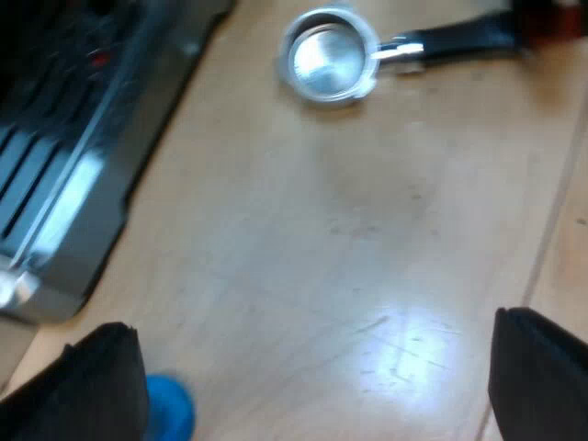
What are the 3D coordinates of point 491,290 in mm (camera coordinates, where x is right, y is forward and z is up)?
(113, 333, -33)

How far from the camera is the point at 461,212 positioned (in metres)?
0.349

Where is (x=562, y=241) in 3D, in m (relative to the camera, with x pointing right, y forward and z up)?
(0.157, 0.338, -0.004)

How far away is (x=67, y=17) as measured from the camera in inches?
13.71

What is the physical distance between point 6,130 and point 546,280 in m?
0.328

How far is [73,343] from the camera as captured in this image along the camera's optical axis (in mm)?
343

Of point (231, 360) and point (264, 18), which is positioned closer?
point (231, 360)

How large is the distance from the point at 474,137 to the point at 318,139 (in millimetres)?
101

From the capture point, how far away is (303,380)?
0.326m

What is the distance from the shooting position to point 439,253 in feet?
1.122

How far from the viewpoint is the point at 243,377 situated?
12.96 inches

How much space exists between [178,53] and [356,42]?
4.79 inches

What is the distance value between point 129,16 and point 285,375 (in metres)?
0.238

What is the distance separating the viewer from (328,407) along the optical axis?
0.320 meters

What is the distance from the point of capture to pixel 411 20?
394 mm

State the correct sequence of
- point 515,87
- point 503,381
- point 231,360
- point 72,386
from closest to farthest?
point 72,386 → point 503,381 → point 231,360 → point 515,87

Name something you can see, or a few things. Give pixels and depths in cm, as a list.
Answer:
- table [367,276]: 34.1 cm
- dark handle [459,39]: 36.9 cm
- blue tamper [170,412]: 30.8 cm
- machine [55,184]: 31.6 cm
- holder [326,62]: 38.8 cm
